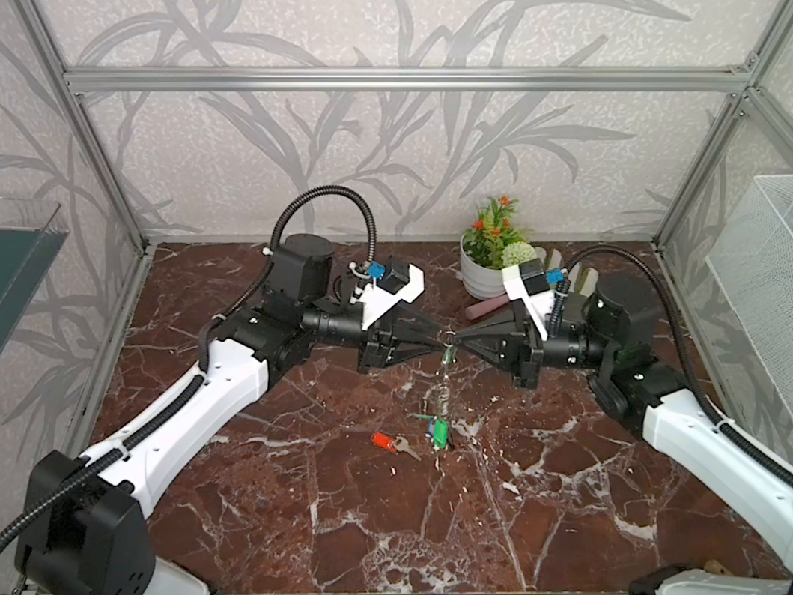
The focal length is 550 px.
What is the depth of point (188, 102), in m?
1.025
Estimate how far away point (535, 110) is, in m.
1.054
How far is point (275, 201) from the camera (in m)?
1.211
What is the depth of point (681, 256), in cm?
123.8
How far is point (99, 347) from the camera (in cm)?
111.7
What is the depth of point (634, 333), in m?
0.593
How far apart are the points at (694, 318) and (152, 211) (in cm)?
119.6
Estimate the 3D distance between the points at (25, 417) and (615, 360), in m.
0.892
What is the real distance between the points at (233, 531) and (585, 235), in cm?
96.4
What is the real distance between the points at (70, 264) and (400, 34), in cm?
73.0
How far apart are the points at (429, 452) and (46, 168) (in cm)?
82.1
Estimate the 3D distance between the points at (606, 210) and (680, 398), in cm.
75.4
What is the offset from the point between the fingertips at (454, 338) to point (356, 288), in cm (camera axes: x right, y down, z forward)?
-12.0, -6.2, -6.6
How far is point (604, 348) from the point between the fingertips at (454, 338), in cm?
17.6
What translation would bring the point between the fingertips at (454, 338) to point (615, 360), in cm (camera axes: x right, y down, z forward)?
17.1, 1.8, -7.4
